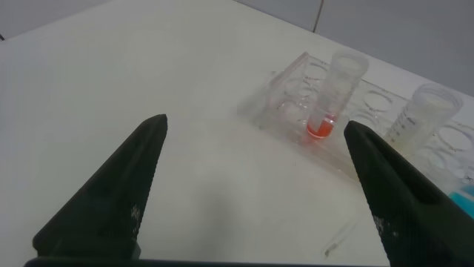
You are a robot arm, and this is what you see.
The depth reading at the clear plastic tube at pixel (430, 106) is 18.3 centimetres.
